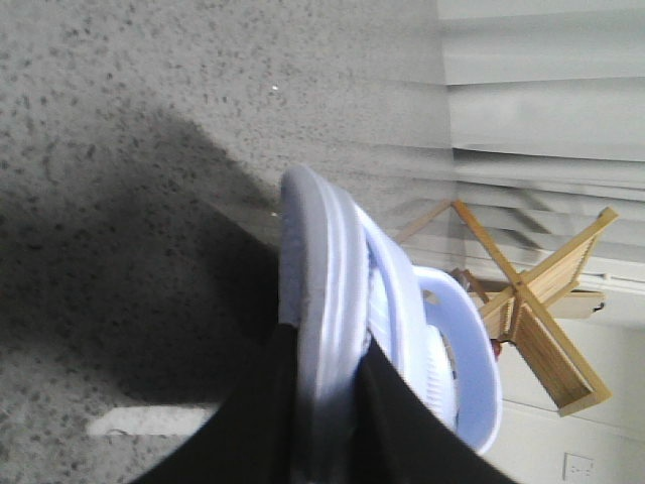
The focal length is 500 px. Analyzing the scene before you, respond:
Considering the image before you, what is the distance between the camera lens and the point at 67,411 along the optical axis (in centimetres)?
14.4

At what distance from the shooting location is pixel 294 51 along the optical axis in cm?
24.9

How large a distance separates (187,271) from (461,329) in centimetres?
14.6

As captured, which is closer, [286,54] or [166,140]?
[166,140]

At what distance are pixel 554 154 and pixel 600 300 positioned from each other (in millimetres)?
830

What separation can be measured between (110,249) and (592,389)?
2.691ft

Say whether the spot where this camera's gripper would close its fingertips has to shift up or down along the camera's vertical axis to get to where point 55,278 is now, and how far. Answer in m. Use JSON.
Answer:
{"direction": "up", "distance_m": 0.018}

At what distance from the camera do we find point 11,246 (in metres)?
0.122

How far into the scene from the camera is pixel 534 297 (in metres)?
0.846

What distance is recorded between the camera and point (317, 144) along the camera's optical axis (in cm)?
29.2

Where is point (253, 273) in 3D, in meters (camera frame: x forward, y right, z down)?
(0.238, -0.033, 0.025)

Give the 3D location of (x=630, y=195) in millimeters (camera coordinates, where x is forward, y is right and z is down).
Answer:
(897, 550, -48)

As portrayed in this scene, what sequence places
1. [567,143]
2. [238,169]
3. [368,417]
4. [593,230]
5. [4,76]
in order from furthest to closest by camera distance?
[593,230], [567,143], [238,169], [4,76], [368,417]

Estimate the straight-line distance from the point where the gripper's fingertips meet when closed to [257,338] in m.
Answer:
0.140

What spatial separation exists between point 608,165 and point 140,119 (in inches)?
33.78

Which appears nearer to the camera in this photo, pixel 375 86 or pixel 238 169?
pixel 238 169

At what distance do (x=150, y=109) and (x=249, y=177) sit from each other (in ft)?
0.226

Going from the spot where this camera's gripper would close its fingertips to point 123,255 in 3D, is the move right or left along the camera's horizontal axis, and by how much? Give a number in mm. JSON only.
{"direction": "left", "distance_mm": 62}

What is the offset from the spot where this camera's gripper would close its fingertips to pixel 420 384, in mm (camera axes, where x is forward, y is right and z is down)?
(25, 28, 13)

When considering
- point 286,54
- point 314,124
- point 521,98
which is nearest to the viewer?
point 286,54

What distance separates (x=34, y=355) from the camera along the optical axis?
13.1cm

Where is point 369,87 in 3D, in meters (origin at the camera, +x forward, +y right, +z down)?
(0.370, 0.034, -0.100)

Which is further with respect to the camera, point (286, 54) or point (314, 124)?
point (314, 124)

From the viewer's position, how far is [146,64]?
15.6 centimetres

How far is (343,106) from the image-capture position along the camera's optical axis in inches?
12.72

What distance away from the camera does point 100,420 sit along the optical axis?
0.157m

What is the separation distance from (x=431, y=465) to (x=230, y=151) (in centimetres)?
16.1
